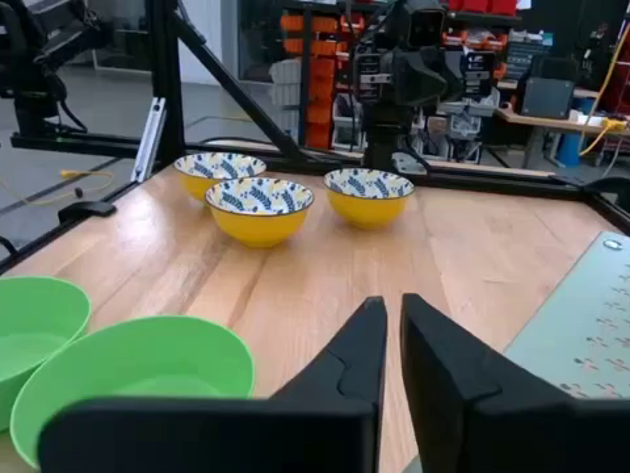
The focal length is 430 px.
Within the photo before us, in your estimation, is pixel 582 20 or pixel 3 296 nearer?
pixel 3 296

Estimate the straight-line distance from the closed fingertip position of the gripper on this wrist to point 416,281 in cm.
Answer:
34.7

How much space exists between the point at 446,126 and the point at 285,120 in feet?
4.078

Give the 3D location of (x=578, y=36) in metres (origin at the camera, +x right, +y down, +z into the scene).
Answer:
(2.088, -1.590, 3.238)

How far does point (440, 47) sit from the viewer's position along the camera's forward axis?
52.9 cm

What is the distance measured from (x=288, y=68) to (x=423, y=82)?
2667 millimetres

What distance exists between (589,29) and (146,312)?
401.9 centimetres

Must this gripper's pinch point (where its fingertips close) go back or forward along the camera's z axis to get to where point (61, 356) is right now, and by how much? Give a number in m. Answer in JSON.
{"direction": "forward", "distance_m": 0.152}

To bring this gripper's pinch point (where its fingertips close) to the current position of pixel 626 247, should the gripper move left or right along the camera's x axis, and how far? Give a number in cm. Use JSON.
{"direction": "right", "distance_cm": 14.6}

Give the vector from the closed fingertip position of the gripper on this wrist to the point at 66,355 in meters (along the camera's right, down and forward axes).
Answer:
(-0.166, 0.051, 0.156)

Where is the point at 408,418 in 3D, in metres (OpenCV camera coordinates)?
(0.062, 0.120, 0.277)

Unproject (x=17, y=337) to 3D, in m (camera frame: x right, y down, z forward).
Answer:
(-0.221, 0.075, 0.334)

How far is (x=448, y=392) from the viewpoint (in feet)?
0.222

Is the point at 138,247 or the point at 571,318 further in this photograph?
the point at 138,247

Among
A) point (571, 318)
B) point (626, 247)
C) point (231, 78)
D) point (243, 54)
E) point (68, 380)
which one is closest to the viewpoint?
point (571, 318)

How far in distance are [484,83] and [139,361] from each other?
1.666 feet

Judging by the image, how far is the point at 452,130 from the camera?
228.9 cm

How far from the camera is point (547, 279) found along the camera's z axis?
0.460m

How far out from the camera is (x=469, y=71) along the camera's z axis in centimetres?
53.0

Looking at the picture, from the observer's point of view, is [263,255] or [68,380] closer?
[68,380]

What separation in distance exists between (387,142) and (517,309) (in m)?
0.384

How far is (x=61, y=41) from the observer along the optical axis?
787mm

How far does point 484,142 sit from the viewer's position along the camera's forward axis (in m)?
2.556

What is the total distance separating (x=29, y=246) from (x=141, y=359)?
26.5 cm

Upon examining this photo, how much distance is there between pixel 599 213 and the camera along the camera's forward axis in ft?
2.197

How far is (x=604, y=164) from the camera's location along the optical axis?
10.428 ft

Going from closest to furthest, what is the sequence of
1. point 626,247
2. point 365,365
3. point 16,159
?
point 365,365 → point 626,247 → point 16,159
